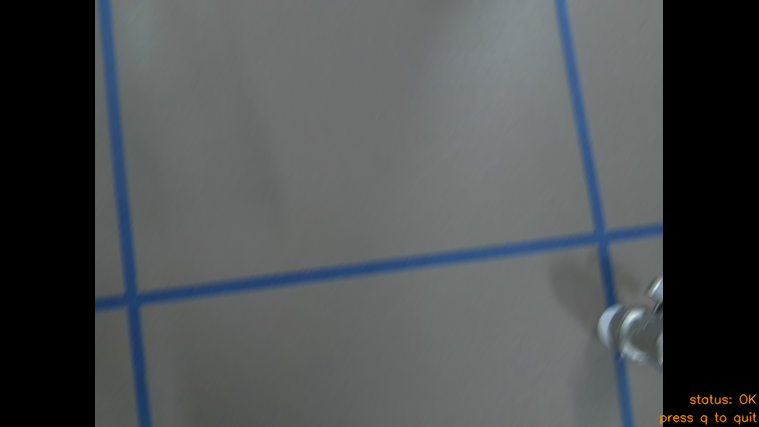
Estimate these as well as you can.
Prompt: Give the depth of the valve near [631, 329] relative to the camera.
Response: Roughly 31.7 centimeters from the viewpoint.

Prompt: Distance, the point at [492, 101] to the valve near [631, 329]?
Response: 21.5 centimeters

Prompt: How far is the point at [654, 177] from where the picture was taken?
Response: I'd estimate 36.5 centimeters.

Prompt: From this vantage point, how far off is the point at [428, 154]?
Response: The point at [428, 154] sits about 35.7 centimeters away.

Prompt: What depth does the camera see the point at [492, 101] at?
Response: Estimated at 36.2 centimeters.

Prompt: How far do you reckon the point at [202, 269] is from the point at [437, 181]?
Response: I'd say 21.2 centimeters.

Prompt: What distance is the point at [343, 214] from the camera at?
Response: It's 35.1 centimeters away.

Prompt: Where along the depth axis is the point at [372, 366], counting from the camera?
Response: It's roughly 34.6 centimeters from the lens.

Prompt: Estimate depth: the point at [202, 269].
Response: 34.3 centimeters, roughly.

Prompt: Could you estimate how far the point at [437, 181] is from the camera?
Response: 35.6 centimeters.

